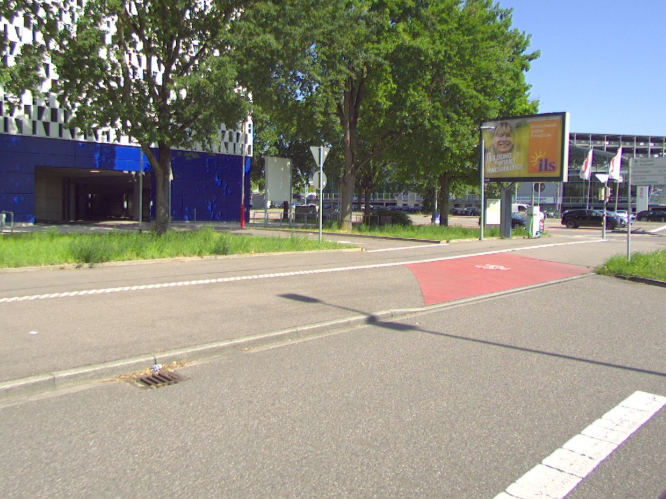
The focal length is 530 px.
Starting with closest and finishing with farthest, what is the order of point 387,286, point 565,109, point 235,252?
point 387,286 → point 235,252 → point 565,109

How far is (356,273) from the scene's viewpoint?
1199 cm

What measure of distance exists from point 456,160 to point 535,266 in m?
20.1

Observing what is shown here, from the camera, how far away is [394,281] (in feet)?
36.6

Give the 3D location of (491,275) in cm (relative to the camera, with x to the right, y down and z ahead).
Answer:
(361, 57, 1301)

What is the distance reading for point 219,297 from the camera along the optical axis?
8.15m

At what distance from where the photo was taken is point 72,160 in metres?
27.9

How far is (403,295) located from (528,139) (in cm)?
1713

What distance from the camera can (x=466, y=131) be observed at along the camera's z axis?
88.0 ft

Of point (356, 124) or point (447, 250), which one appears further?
point (356, 124)

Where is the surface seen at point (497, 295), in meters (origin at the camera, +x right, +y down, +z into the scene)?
(3.02, 0.81, 10.48)

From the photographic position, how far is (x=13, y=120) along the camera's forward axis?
82.2 feet

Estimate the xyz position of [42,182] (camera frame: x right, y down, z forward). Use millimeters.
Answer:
(-20023, -4393, 34371)

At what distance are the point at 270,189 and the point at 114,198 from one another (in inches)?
1035

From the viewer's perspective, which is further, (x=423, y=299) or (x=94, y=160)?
(x=94, y=160)

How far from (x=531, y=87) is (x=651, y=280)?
2347 centimetres

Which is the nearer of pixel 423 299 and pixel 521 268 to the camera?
pixel 423 299

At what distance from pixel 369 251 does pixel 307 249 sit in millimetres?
2135

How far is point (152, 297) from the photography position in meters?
7.84

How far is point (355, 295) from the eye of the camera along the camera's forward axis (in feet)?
30.1

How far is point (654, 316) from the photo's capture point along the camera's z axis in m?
8.73

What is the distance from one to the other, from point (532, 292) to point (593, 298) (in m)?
1.02

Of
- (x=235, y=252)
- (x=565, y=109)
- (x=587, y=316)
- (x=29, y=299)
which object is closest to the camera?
(x=29, y=299)
